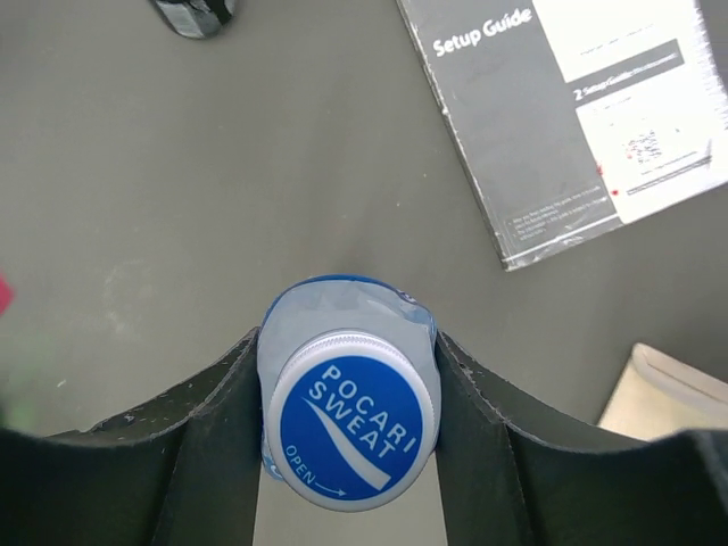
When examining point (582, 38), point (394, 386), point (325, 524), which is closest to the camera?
point (325, 524)

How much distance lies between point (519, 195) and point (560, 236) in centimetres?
4.0

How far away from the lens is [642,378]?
31.0cm

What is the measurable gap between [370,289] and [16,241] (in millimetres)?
300

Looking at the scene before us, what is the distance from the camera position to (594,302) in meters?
0.318

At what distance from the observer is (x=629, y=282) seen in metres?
0.318

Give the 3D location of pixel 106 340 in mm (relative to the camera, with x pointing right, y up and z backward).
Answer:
(-181, -45, -310)

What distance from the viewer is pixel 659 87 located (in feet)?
0.994

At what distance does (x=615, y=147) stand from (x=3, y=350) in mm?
449

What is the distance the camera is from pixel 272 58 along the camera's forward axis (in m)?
0.308

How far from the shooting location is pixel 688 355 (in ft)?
1.052

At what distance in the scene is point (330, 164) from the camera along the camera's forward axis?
31.1 centimetres

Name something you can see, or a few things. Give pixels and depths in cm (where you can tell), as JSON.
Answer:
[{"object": "grey packet", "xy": [580, 114], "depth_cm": 30.5}, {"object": "clear Pocari Sweat bottle", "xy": [350, 415]}]

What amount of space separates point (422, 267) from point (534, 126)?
12.4cm

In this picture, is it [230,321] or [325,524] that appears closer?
[325,524]

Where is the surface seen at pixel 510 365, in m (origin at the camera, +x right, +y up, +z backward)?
(0.104, -0.063, -0.318)

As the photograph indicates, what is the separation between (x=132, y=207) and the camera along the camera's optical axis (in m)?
0.309

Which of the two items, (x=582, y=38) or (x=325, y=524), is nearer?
(x=325, y=524)
